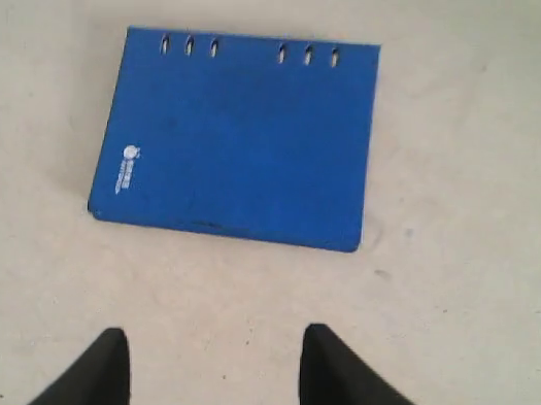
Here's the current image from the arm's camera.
binder visible? Return JSON. Answer: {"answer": true}
